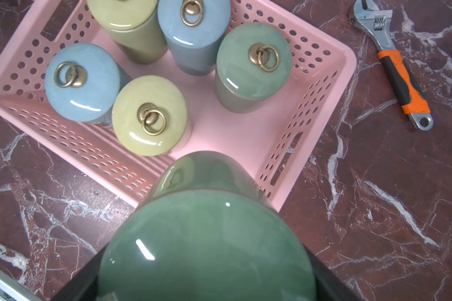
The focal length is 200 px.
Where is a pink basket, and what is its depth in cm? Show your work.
Position in the image: (347, 59)
Opposite edges: (32, 4), (305, 164)
Size in the image = √((305 - 32)² + (164 - 4)²) = 316 px
True size ≈ 34.3 cm
Depth = focal length × true size / size in the image = 200 × 34.3 / 316 = 21.7 cm
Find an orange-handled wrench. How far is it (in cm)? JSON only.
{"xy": [391, 59], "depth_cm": 28.0}
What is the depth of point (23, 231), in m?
0.286
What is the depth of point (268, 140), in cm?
28.5
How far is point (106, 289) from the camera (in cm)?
6.7
